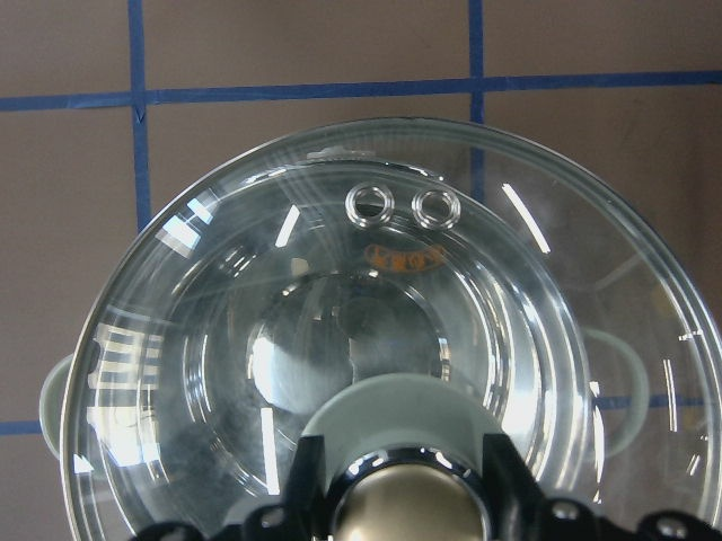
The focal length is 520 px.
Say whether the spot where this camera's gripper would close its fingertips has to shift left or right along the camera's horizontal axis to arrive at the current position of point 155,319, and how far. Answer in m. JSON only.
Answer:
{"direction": "left", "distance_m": 0.100}

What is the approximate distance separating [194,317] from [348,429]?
108 millimetres

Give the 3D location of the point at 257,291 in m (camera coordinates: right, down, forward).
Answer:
(-0.053, 0.012, 0.253)

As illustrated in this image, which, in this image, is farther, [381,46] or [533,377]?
[381,46]

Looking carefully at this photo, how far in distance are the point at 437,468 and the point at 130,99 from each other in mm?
345

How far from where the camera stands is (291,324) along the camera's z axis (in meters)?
0.268

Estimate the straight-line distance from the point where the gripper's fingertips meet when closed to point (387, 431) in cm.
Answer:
1.4

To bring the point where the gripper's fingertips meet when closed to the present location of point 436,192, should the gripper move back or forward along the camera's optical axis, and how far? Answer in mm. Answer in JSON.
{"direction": "forward", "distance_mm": 69}

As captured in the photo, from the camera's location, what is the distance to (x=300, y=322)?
10.61 inches

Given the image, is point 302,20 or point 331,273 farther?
point 302,20

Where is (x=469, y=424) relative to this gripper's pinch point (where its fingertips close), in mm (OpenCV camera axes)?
(21, -11, 2)

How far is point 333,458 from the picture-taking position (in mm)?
151

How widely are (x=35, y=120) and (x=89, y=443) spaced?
274 mm

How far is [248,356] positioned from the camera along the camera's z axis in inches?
10.28

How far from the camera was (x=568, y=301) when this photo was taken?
0.786 ft

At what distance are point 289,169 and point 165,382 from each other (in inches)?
4.31

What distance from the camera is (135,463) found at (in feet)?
0.718

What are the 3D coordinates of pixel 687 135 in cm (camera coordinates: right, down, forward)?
(23.3, -9.6, 37.9)

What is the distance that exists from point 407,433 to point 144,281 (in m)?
0.123

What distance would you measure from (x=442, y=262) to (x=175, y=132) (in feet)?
0.755

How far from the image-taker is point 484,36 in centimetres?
37.2

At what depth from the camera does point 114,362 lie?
21.0 cm

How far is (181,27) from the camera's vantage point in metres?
0.369

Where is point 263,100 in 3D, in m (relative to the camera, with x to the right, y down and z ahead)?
(-0.075, -0.119, 0.373)

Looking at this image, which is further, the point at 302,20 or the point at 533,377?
the point at 302,20
